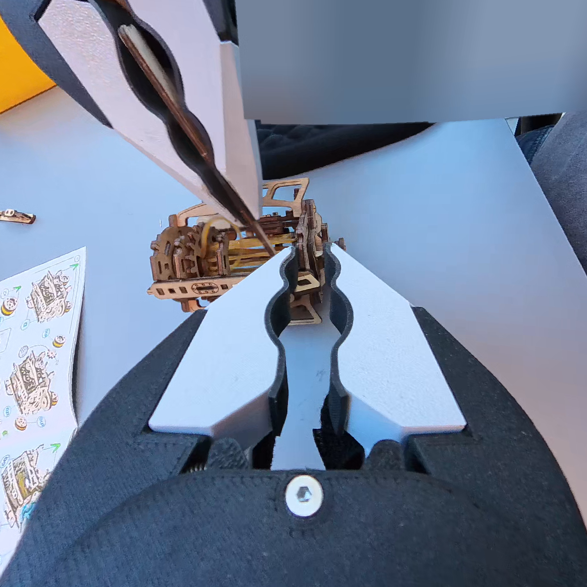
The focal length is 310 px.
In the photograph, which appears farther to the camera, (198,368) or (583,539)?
(198,368)

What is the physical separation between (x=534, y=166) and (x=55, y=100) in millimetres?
527

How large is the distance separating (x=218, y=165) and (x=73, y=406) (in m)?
0.233

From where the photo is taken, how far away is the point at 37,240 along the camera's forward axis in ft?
1.068

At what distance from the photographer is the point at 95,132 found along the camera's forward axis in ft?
1.132

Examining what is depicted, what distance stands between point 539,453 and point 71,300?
32.8 centimetres

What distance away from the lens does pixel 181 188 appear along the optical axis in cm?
27.9

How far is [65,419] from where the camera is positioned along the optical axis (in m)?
0.251

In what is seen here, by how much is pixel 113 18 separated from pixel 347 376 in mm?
148

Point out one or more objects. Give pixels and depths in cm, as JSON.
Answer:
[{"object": "wooden model", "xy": [223, 259], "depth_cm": 15.6}, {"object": "instruction sheet", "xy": [8, 368], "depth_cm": 28.2}]

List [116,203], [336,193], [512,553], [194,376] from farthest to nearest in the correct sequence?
[116,203], [336,193], [194,376], [512,553]

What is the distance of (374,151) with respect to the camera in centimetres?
22.3

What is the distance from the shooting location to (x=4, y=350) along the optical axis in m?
0.293

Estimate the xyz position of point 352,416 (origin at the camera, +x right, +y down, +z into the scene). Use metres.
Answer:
(0.014, 0.027, 0.071)

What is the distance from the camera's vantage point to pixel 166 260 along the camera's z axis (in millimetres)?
163

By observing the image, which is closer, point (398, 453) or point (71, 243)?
point (398, 453)

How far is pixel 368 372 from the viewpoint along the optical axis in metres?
0.075

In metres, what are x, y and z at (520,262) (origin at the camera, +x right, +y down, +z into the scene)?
(0.131, -0.018, 0.171)
